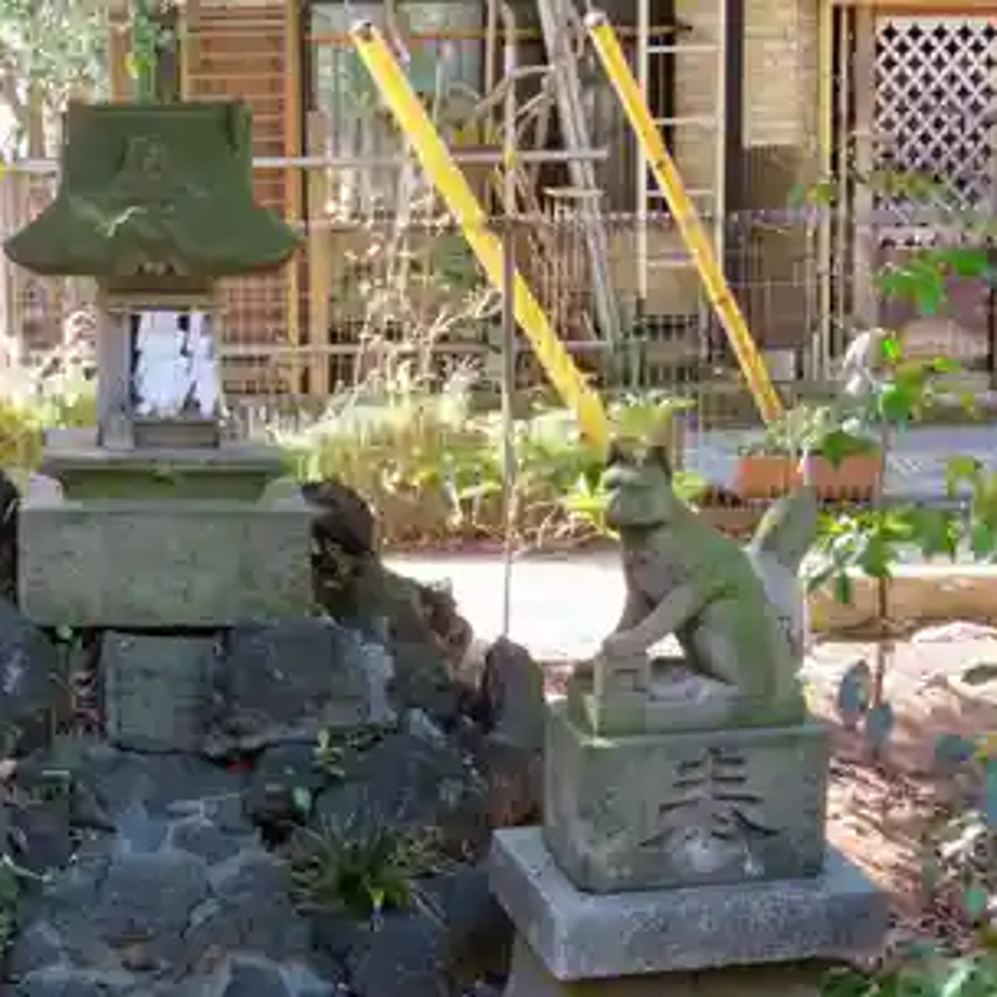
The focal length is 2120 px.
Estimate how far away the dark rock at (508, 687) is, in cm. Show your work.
Endpoints: (511, 640), (511, 748)
Actual size: about 34.5 cm
Size in the image = 748 - 640 = 108 px
Distance from the camera = focal length * actual size / size in the image = 2120 * 34.5 / 108 = 677.2 cm
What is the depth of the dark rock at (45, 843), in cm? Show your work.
Endpoints: (41, 804), (41, 874)
Actual size: about 20.3 cm
Size in the image = 874 - 804 = 70 px
Distance from the camera = focal length * actual size / size in the image = 2120 * 20.3 / 70 = 614.8 cm
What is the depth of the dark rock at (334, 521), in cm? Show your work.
Endpoints: (342, 482), (342, 550)
Actual size: about 25.0 cm
Size in the image = 550 - 482 = 68 px
Distance from the camera = focal length * actual size / size in the image = 2120 * 25.0 / 68 = 779.4 cm
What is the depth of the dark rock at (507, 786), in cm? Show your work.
Endpoints: (492, 735), (492, 827)
Actual size: about 28.3 cm
Size in the image = 827 - 735 = 92 px
Distance from the camera = focal length * actual size / size in the image = 2120 * 28.3 / 92 = 652.1 cm
